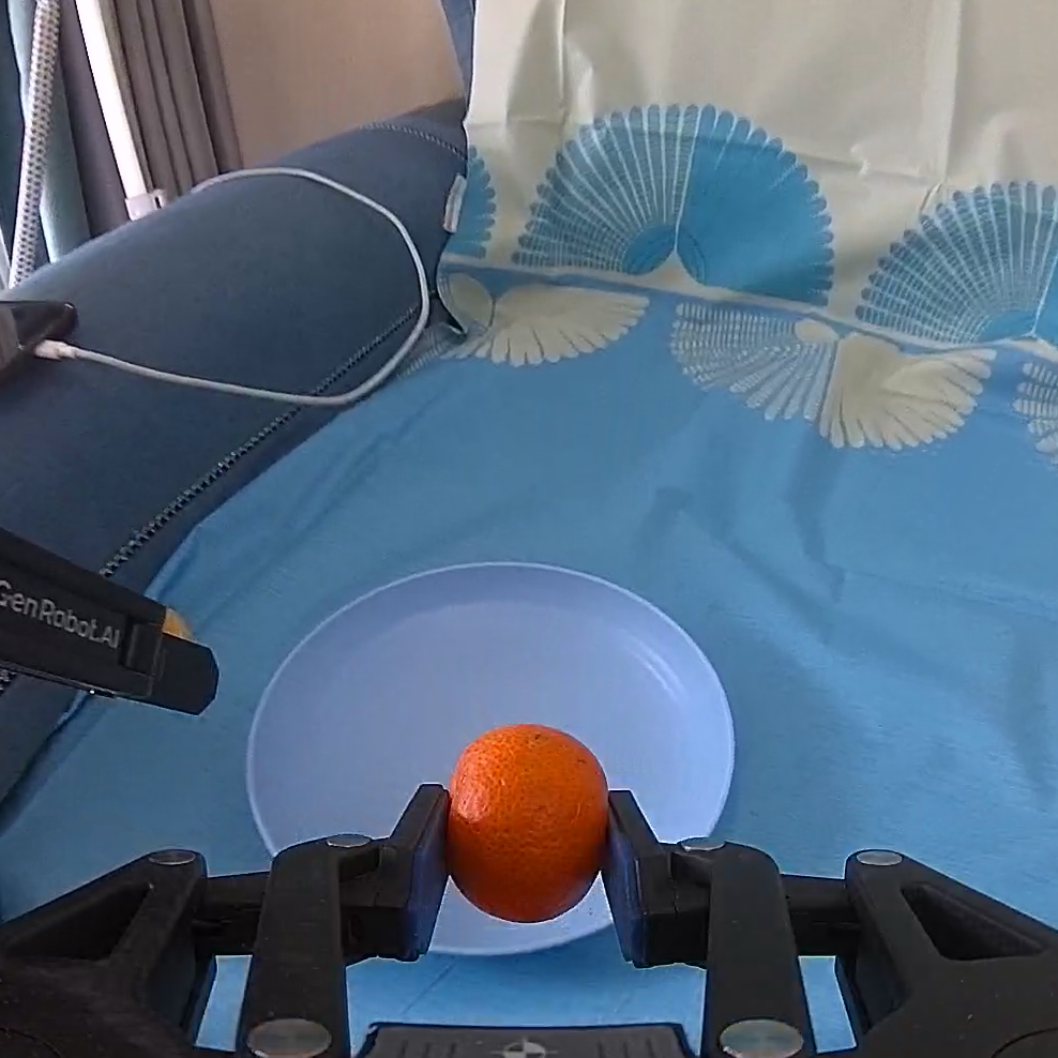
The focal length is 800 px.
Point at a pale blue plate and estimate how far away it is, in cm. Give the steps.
Location: (377, 701)
Opposite edges: (256, 711), (725, 697)
Apparent span = √((725 - 256)² + (711 - 697)²) = 469 px
Physical span ≈ 20.1 cm
Distance from the camera = focal length · physical span / apparent span = 800 · 20.1 / 469 = 34.3 cm
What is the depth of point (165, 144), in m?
0.798
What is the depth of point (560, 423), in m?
0.526
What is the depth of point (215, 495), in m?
0.460
